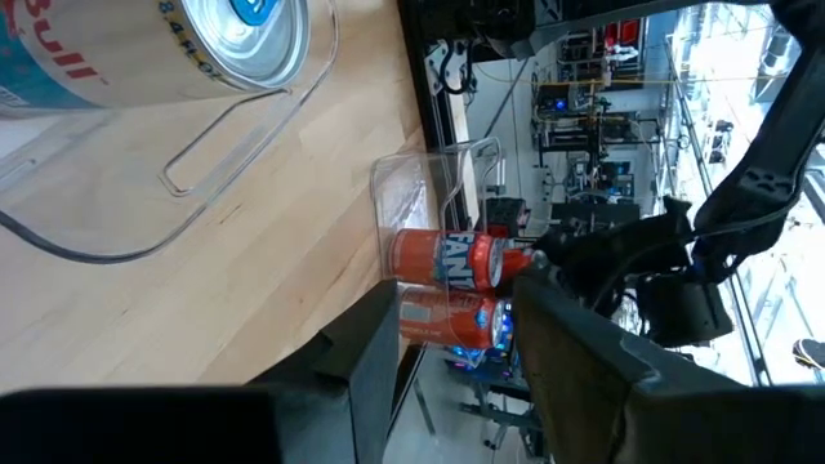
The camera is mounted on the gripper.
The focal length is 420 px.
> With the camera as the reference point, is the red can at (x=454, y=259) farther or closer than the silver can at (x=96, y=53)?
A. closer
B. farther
B.
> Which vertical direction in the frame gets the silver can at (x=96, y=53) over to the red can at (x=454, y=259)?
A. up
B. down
B.
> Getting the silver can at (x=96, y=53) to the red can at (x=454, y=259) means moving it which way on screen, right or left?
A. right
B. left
A.
